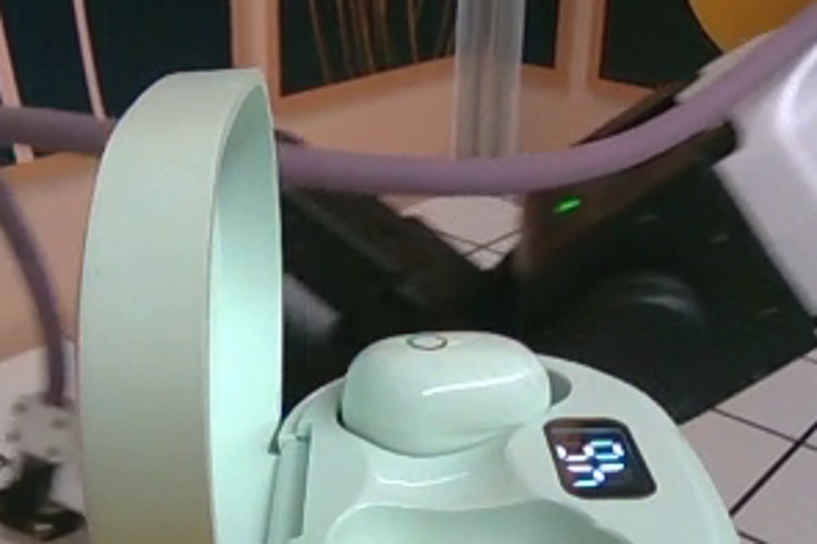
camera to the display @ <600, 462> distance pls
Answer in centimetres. 10.2 cm
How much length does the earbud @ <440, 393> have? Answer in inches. 0.8 in
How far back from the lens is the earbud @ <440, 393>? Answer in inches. 4.3 in
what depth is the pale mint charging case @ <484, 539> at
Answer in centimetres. 9.6 cm
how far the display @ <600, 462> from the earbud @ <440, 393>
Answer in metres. 0.017 m
